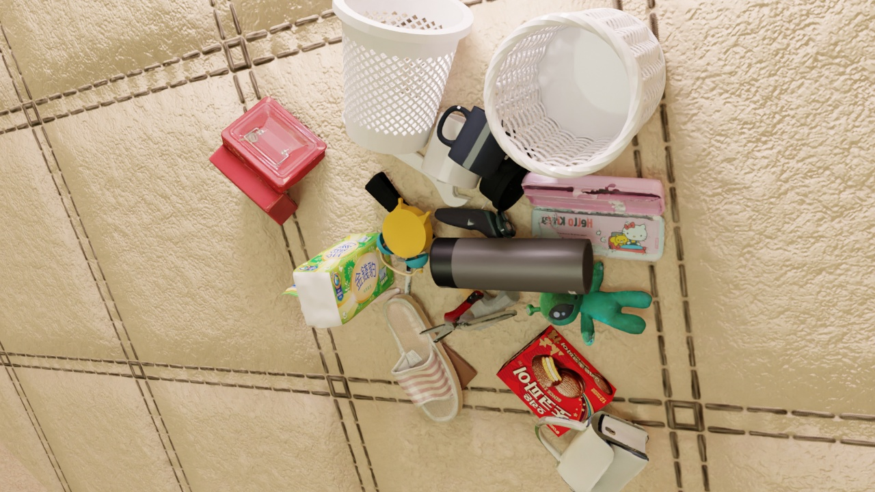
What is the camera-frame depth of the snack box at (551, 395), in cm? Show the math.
Opposite edges: (522, 347), (590, 416)
Real span parallel to the image plane ≈ 16.5 cm
Span in the image = √((590 - 522)² + (416 - 347)²) = 97 px
Focal length ≈ 630 px
Depth = focal length × real span / span in the image = 630 × 16.5 / 97 = 107.2 cm
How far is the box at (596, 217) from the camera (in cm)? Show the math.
Opposite edges: (531, 213), (664, 222)
Real span parallel to the image plane ≈ 19.8 cm
Span in the image = √((664 - 531)² + (222 - 213)²) = 133 px
Depth = focal length × real span / span in the image = 630 × 19.8 / 133 = 93.8 cm
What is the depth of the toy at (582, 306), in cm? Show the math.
Opposite edges: (526, 309), (651, 296)
Real span parallel to the image plane ≈ 19.6 cm
Span in the image = √((651 - 526)² + (309 - 296)²) = 126 px
Depth = focal length × real span / span in the image = 630 × 19.6 / 126 = 98.0 cm
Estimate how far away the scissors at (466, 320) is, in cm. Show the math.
Opposite edges: (420, 331), (517, 299)
Real span parallel to the image plane ≈ 17.2 cm
Span in the image = √((517 - 420)² + (331 - 299)²) = 102 px
Depth = focal length × real span / span in the image = 630 × 17.2 / 102 = 106.2 cm
